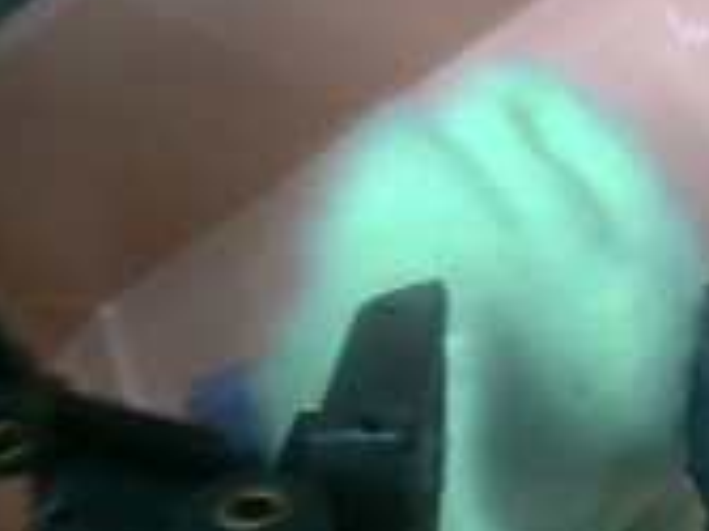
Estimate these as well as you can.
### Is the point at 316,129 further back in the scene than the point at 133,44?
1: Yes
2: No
1

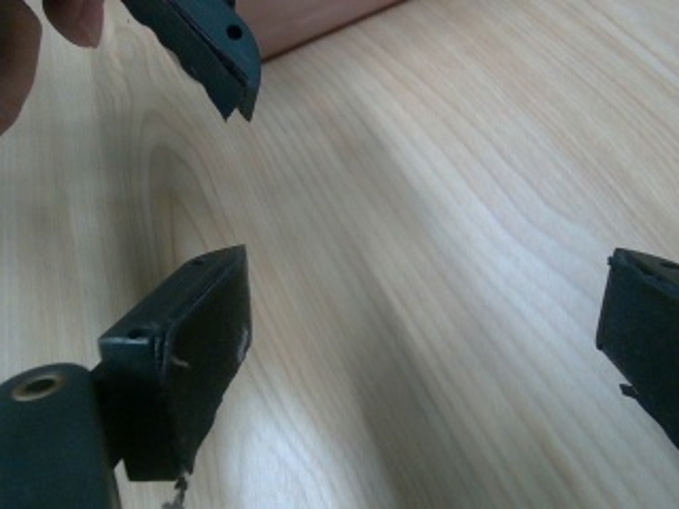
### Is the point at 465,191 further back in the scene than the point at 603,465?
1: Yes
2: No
1

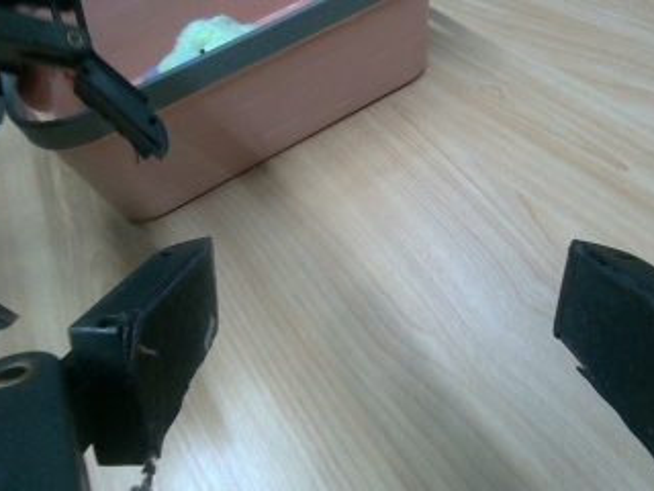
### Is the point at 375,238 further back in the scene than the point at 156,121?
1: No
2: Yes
2

